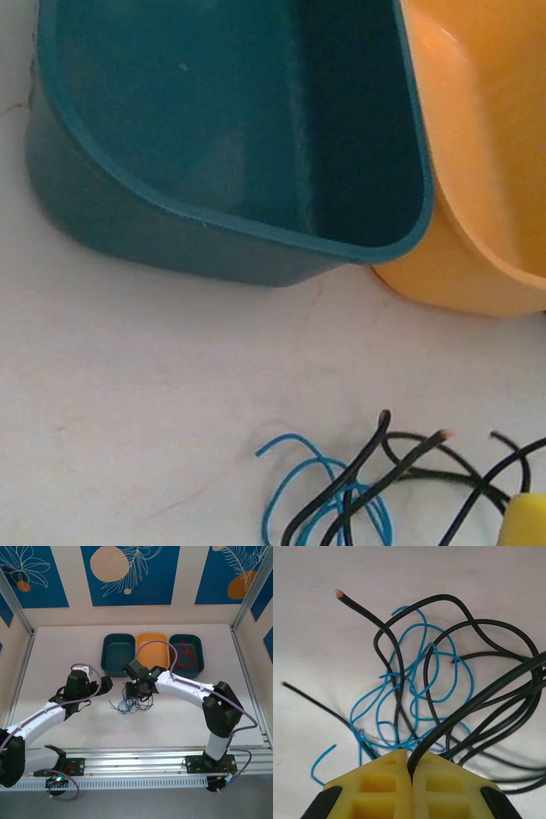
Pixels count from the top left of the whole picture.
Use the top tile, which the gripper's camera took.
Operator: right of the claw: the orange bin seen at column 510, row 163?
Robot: yes
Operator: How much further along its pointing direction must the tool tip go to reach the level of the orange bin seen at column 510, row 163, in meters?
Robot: That'd be 0.318 meters.
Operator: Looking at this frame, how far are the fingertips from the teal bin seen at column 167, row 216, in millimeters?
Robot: roughly 102 millimeters
